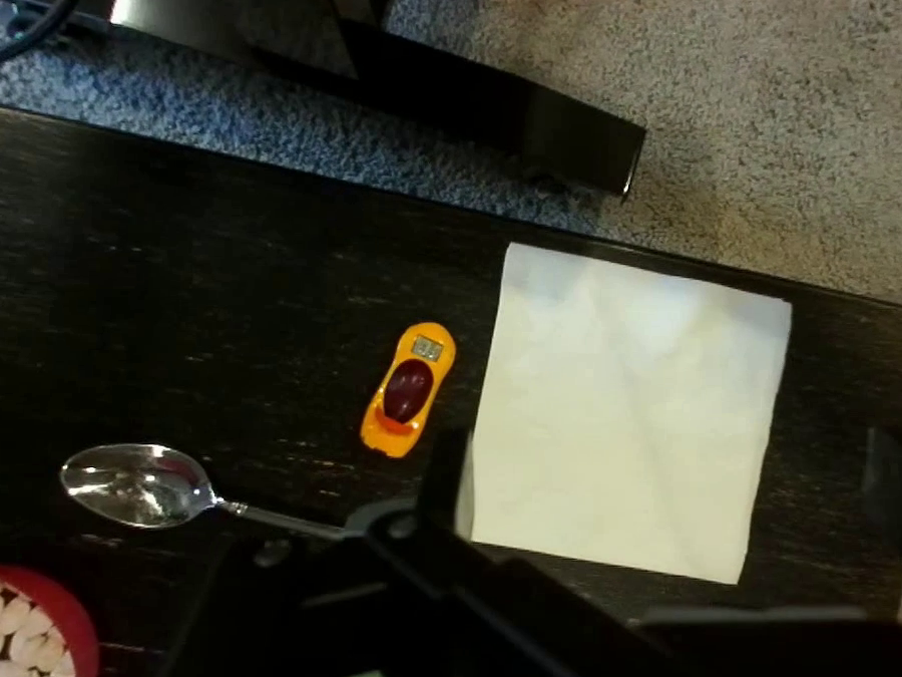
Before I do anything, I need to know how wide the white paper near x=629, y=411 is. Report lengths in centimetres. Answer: about 17 centimeters
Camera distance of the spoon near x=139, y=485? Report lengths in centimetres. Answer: about 38 centimeters
